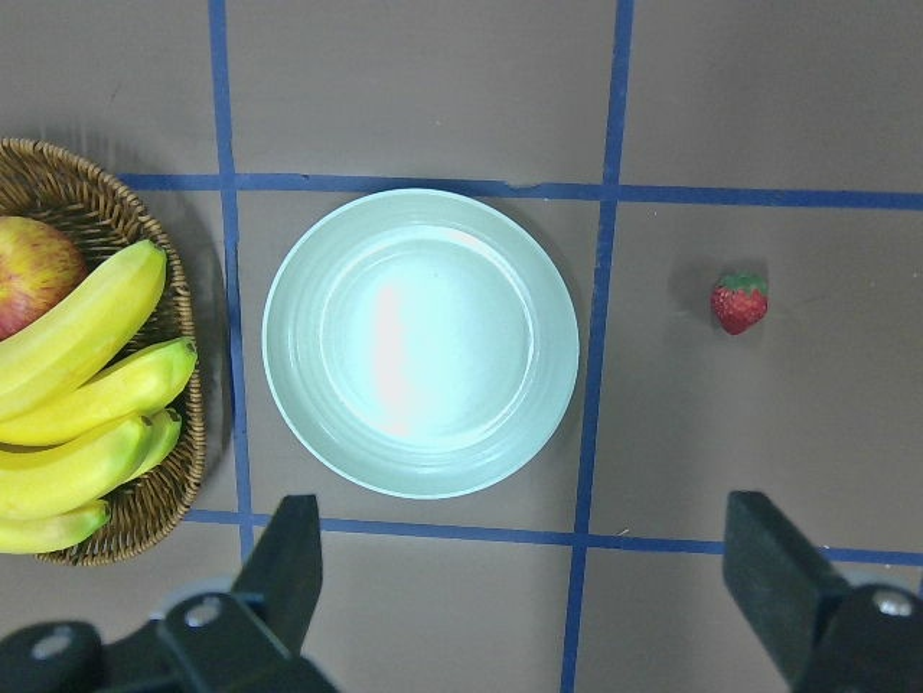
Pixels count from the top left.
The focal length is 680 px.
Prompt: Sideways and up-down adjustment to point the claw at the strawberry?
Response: Roughly 13.9 centimetres right and 1.8 centimetres up.

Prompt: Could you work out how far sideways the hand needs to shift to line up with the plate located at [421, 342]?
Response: My estimate is 5.1 centimetres left.

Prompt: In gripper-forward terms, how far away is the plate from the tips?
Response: The plate is 27.7 centimetres ahead.

